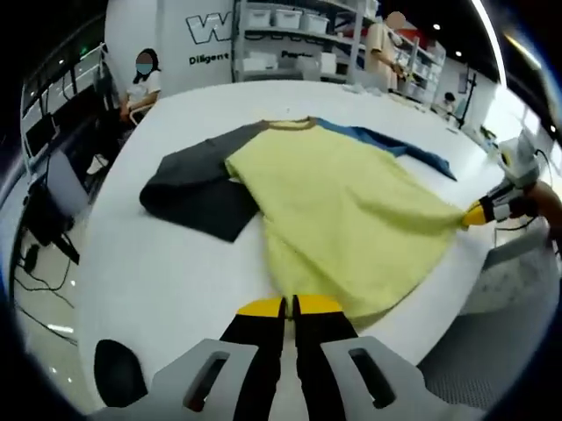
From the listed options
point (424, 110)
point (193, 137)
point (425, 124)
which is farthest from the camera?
point (424, 110)

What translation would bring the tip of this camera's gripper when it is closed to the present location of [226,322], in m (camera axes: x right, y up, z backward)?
(-0.049, -0.050, -0.015)

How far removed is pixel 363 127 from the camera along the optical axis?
415 mm

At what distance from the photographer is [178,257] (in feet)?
0.579

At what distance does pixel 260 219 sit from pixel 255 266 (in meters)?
0.060

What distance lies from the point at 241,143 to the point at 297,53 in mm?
2815

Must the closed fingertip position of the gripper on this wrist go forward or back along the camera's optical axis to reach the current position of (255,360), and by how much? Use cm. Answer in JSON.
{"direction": "back", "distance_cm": 7.3}

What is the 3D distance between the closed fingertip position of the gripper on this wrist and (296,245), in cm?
5.8

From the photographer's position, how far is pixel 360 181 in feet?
0.876

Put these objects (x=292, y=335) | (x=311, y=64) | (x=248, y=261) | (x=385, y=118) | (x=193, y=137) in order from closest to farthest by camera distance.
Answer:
(x=292, y=335) → (x=248, y=261) → (x=193, y=137) → (x=385, y=118) → (x=311, y=64)

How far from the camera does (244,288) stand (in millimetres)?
164

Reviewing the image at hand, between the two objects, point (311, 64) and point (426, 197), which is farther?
point (311, 64)

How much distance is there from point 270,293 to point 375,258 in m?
0.114

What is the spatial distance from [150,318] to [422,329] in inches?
11.26

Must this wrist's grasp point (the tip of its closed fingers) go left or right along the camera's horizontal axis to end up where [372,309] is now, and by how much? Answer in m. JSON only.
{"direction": "right", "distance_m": 0.083}

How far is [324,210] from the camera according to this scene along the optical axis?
21.6cm

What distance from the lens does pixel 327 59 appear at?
5.942 ft

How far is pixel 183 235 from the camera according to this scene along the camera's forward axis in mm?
196

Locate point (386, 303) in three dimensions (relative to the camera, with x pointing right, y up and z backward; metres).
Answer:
(0.099, -0.091, -0.145)

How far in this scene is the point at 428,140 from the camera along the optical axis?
0.519 meters

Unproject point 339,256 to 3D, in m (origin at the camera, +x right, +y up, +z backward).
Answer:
(0.054, -0.046, -0.175)

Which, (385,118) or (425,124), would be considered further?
(425,124)

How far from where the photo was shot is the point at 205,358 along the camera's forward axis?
0.047m

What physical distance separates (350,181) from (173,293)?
10.59 inches

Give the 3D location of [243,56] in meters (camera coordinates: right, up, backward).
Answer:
(-0.434, 1.615, -1.432)

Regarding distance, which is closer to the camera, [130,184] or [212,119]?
[130,184]

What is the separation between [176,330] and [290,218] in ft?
0.548
